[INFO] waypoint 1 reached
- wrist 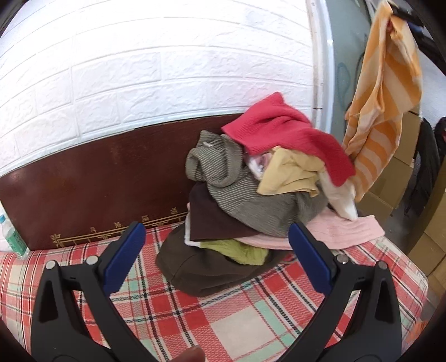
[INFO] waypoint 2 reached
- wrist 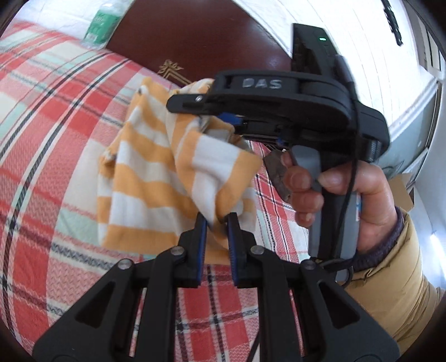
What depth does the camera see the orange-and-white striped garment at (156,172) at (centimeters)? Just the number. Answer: 15.5
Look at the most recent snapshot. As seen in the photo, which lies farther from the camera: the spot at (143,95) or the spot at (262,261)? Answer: spot at (143,95)
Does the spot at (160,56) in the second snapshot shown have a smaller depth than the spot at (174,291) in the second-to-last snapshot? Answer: no
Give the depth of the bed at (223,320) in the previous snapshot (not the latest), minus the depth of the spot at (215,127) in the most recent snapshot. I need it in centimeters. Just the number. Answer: 5.1
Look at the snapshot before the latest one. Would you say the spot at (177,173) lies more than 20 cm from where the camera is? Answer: yes
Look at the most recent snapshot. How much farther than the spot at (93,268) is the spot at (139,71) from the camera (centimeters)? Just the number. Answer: 18.8
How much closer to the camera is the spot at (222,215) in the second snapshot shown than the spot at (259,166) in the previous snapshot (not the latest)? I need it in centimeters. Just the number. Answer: 16.1
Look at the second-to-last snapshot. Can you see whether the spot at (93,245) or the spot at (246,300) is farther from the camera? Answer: spot at (93,245)
